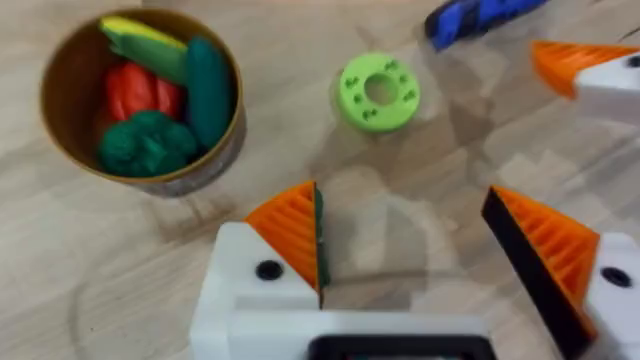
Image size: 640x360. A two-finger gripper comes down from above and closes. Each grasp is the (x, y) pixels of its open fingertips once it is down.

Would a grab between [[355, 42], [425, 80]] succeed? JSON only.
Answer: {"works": false, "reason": "slips"}

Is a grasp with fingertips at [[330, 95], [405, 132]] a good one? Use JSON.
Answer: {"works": true}

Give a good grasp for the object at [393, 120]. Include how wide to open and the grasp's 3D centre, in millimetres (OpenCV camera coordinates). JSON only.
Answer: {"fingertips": [[376, 98], [415, 126]], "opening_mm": 52, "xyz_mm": [85, -77, 395]}

